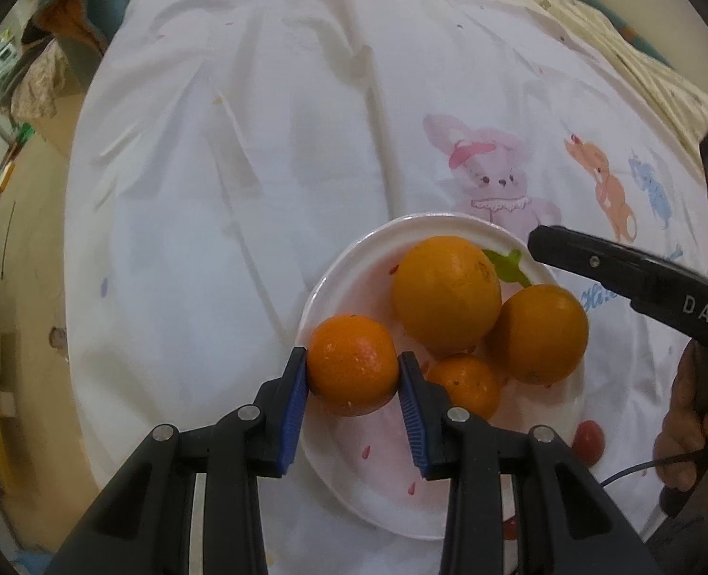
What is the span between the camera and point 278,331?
15.3 cm

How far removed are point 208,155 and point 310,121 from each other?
0.079m

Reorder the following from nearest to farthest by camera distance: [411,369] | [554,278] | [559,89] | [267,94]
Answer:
[411,369] < [554,278] < [267,94] < [559,89]

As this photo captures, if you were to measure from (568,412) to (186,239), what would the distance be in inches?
10.82

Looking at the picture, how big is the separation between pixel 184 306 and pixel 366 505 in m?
0.140

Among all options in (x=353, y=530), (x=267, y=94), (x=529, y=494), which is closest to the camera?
(x=529, y=494)

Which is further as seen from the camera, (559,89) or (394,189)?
(559,89)

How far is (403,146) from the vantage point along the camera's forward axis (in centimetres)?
20.4

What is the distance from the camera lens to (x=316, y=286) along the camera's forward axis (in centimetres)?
14.8

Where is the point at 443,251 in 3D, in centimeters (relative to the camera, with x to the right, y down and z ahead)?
(4.3, -1.7, 13.7)

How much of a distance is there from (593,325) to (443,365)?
0.508ft

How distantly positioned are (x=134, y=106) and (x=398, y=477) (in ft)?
1.094

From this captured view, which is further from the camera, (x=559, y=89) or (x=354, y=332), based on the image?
(x=559, y=89)

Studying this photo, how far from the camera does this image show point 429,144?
0.695ft

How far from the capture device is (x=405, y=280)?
143 mm

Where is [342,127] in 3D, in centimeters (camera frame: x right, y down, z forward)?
(-0.8, -12.0, 19.6)

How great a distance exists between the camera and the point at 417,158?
0.666 ft

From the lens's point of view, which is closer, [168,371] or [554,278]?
[168,371]

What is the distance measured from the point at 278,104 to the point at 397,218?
138 mm

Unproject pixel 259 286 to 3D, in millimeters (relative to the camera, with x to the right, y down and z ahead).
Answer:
(-52, 0, 157)

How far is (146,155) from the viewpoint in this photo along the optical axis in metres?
0.150

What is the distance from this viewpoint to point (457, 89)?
23.4 centimetres

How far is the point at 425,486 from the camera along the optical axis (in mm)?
139
